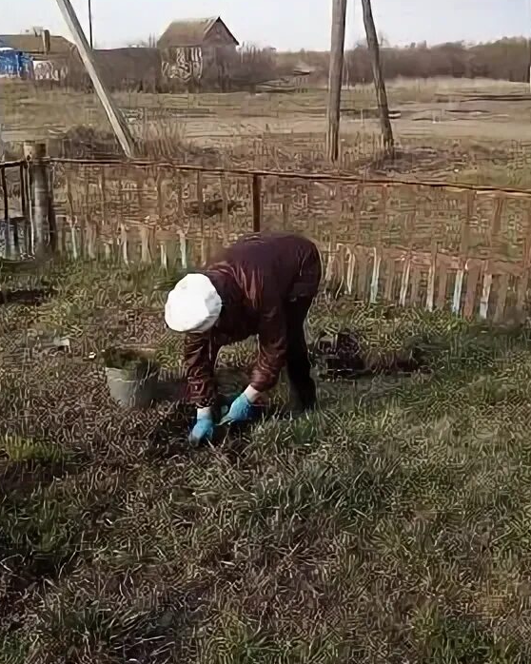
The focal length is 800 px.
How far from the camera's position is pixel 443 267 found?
559 cm

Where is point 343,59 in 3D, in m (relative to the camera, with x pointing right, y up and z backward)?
(1.17, 4.14, -11.92)

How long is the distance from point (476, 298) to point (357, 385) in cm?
147

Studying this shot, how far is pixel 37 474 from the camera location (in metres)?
3.50

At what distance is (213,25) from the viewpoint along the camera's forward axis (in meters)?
25.6

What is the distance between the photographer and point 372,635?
103 inches

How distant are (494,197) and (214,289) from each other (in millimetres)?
2792

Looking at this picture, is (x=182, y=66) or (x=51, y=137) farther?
(x=182, y=66)

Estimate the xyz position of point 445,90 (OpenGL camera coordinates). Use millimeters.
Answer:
(6723, 8999, -29199)

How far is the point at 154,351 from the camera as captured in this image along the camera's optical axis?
4.91 meters

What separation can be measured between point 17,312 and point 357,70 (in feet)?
57.9

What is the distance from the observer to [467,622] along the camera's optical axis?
268 cm

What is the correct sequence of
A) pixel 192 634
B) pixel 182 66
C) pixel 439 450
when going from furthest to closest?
1. pixel 182 66
2. pixel 439 450
3. pixel 192 634

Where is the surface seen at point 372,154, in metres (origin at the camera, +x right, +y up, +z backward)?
(1.96, 3.25, -14.42)

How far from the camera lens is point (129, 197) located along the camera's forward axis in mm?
7241

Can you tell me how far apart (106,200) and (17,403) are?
131 inches

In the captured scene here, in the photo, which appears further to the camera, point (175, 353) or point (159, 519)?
point (175, 353)

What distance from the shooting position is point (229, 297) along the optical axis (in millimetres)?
3522

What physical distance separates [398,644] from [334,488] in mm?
858

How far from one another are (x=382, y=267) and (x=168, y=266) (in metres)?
1.88

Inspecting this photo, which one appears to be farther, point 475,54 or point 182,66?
point 475,54

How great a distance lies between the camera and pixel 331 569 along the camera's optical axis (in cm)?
295

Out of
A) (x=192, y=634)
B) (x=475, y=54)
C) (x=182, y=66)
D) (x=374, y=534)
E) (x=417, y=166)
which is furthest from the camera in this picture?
(x=475, y=54)
